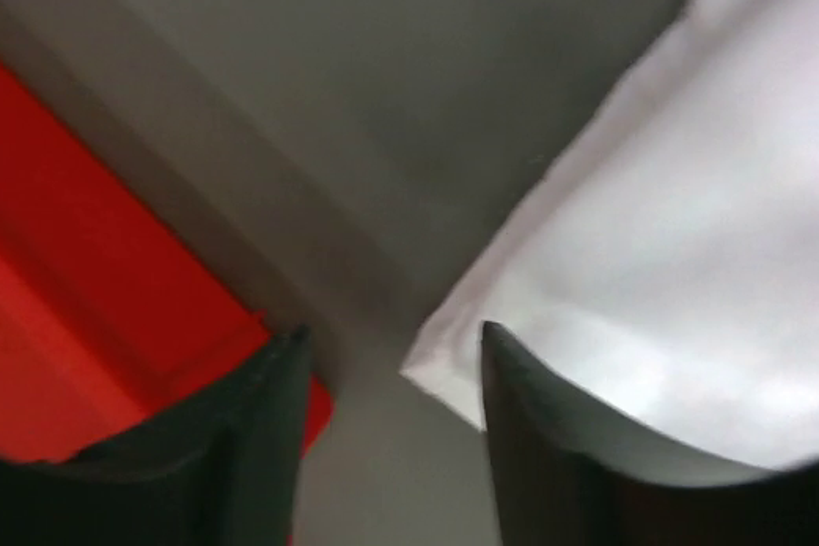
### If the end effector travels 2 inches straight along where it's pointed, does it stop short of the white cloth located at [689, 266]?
no

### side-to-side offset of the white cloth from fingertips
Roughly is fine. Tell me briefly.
3 inches to the right or so.

